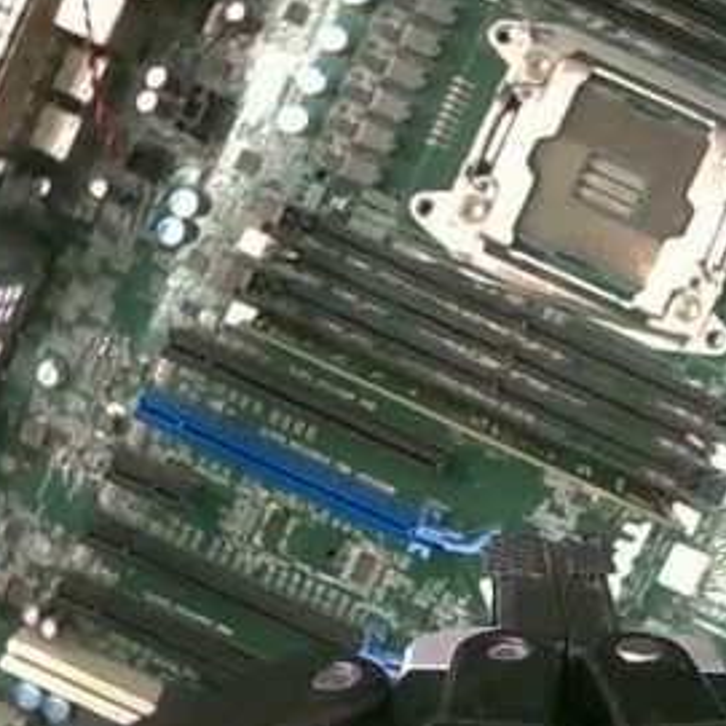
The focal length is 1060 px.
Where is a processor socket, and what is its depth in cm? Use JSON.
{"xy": [614, 183], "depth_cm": 31.3}
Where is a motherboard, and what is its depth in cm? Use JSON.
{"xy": [499, 188], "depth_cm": 31.1}
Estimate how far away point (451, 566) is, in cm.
31.8
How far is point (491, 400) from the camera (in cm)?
31.6
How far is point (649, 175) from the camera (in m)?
0.312
